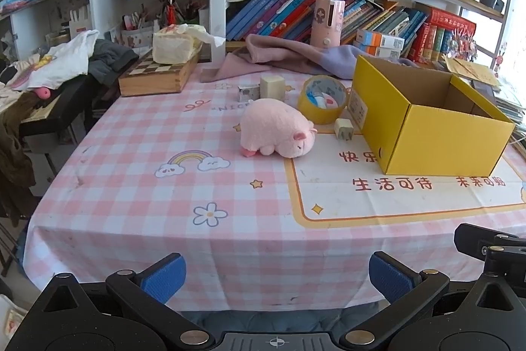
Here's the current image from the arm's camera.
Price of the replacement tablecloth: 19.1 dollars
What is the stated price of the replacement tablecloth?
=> The stated price is 19.1 dollars.
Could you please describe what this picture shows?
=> The picture shows a pink plush toy and an open yellow box on a table covered with a pink and white checked cloth, with books behind them and a gripper in the foreground.
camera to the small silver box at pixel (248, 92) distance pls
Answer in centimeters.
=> 53.4 cm.
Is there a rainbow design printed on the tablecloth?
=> Yes, there is.
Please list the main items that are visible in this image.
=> Plush toy, yellow box, tape roll, tablecloth, books, gripper.
